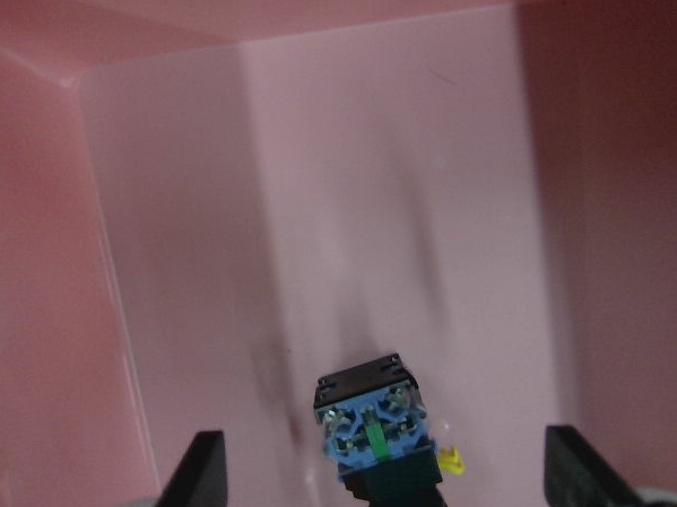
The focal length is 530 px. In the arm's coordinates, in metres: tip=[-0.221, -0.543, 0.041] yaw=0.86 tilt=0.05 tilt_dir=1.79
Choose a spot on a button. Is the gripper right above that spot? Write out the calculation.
Button: pixel (374, 430)
Going straight down, the gripper lands at: (377, 422)
Offset right in the image ≈ -0.001 m
Offset up in the image ≈ -0.002 m
Image right, in the arm's axes = (cos(yaw), sin(yaw)) = (cos(0.86), sin(0.86)) = (0.652, 0.758)
Image up, in the arm's axes = (-sin(yaw), cos(yaw)) = (-0.758, 0.652)
Move = offset right · image right + offset up · image up = -0.001 · (0.652, 0.758) + (-0.002) · (-0.758, 0.652) = (0.001, -0.002) m
New position = tip + move = (-0.221, -0.543) + (0.001, -0.002) = (-0.220, -0.545) m
Distance to move = √(0.001² + (-0.002)²) = 0.002 m
Lined up (within 0.02 m)? 0.002 < 0.02, so yes
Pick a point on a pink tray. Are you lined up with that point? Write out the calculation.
Pink tray: pixel (45, 262)
Going straight down, the gripper lands at: (377, 422)
Offset right in the image ≈ -0.099 m
Offset up in the image ≈ 0.057 m
Image right, in the arm's axes = (cos(yaw), sin(yaw)) = (cos(0.86), sin(0.86)) = (0.652, 0.758)
Image up, in the arm's axes = (-sin(yaw), cos(yaw)) = (-0.758, 0.652)
Move = offset right · image right + offset up · image up = -0.099 · (0.652, 0.758) + 0.057 · (-0.758, 0.652) = (-0.108, -0.038) m
New position = tip + move = (-0.221, -0.543) + (-0.108, -0.038) = (-0.329, -0.581) m
Distance to move = √((-0.108)² + (-0.038)²) = 0.114 m
Lined up (within 0.02 m)? 0.114 ≥ 0.02, so no
